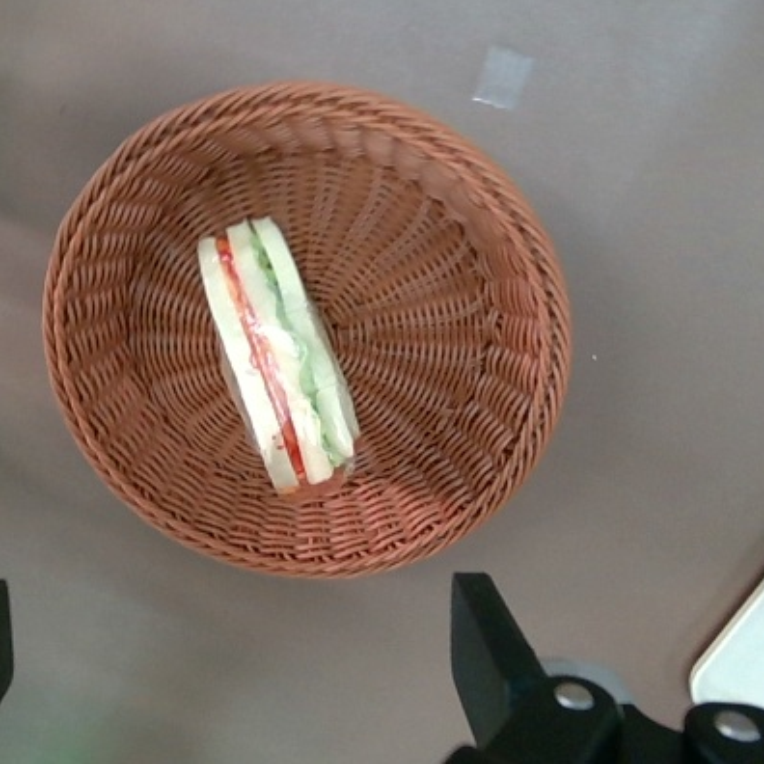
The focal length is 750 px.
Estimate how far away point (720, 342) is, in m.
0.446
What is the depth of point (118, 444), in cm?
46.0
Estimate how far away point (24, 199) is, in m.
0.466
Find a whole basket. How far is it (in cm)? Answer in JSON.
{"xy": [120, 398], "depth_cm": 46.9}
